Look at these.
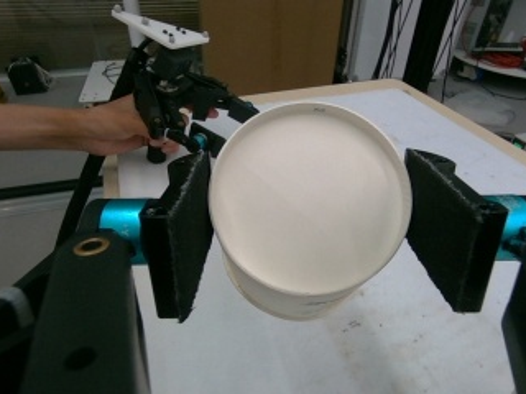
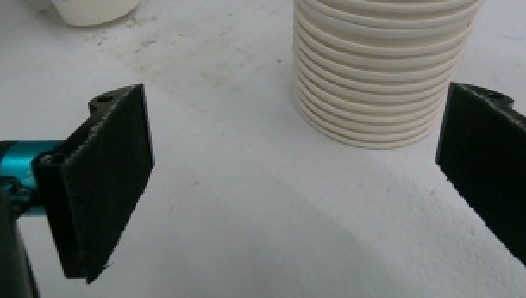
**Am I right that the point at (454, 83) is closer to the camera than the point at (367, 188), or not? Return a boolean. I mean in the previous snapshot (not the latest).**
false

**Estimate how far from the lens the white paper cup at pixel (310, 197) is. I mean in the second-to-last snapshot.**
It's 100 mm away.

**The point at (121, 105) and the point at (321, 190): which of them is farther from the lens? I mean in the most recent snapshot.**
The more distant is the point at (321, 190).

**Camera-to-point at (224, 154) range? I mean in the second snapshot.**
It's 165 mm away.

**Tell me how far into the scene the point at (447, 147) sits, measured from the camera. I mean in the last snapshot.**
I'd say 105 mm.

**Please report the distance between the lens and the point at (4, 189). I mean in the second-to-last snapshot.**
I'd say 1503 mm.

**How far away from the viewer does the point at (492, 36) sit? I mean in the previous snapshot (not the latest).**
Approximately 2761 mm.

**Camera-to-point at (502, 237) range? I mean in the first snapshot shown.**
It's roughly 78 mm from the lens.

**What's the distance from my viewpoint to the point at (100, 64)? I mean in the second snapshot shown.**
Close to 215 mm.

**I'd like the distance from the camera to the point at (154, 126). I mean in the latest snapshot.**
Its depth is about 178 mm.

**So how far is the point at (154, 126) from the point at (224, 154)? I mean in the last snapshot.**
I'd say 40 mm.

